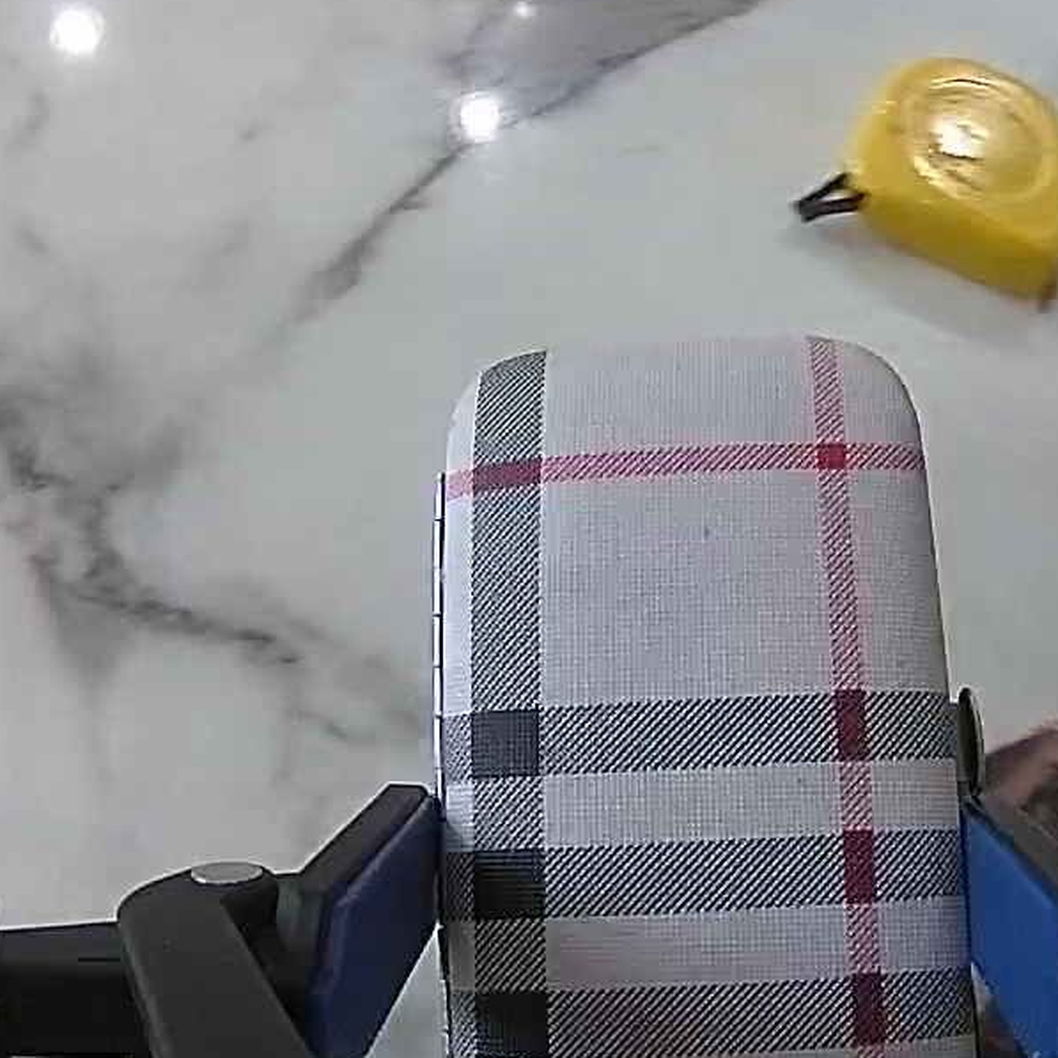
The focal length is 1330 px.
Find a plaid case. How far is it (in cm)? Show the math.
Location: (704, 759)
Edge pixels: (431, 772), (961, 755)
Apparent span = √((961 − 431)² + (772 − 755)²) = 530 px
Real span ≈ 5.9 cm
Depth = focal length × real span / apparent span = 1330 × 5.9 / 530 = 14.8 cm
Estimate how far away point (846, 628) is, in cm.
14.6
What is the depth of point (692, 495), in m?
0.152
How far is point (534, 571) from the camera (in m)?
0.149
